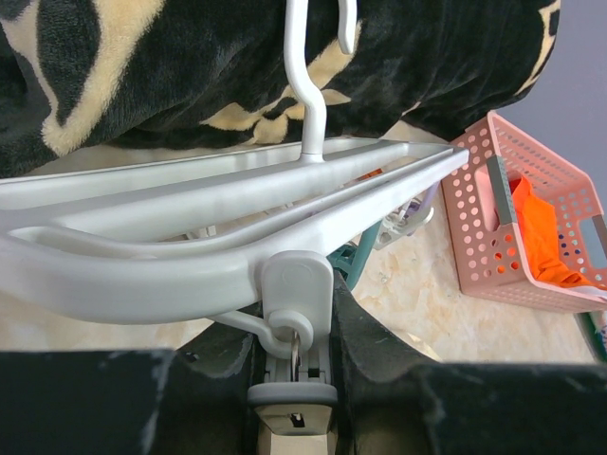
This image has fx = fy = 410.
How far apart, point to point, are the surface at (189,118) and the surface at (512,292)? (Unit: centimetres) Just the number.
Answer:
39.2
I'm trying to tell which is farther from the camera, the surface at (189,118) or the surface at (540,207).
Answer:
surface at (540,207)
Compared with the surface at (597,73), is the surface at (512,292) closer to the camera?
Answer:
yes
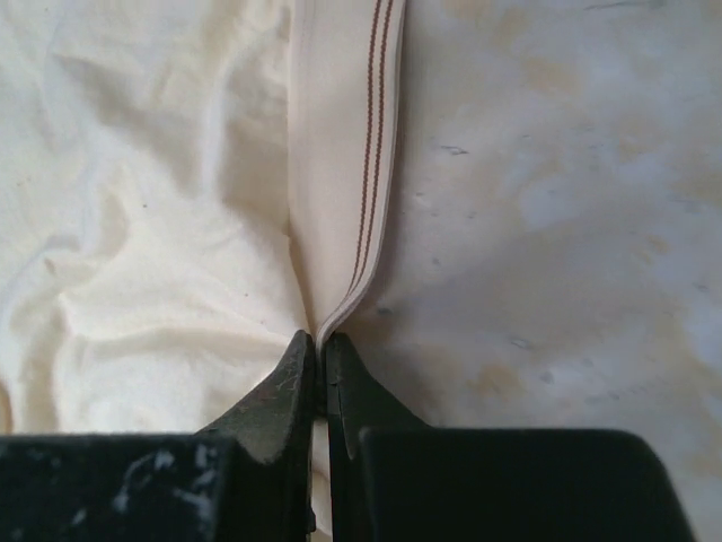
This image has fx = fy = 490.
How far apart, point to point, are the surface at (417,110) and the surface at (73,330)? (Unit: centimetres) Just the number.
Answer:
15.1
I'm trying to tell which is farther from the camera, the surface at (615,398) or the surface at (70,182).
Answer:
surface at (70,182)
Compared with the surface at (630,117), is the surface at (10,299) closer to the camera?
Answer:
no
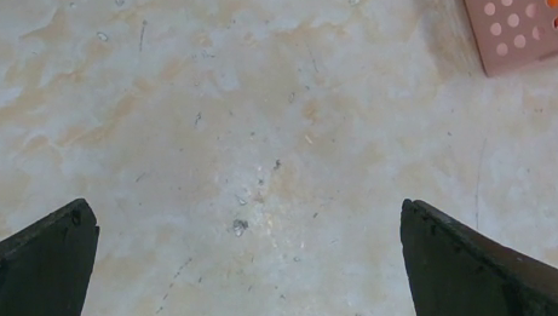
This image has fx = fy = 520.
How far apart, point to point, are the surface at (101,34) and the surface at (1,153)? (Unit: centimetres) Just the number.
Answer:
8.2
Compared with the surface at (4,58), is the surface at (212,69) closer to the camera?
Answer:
no
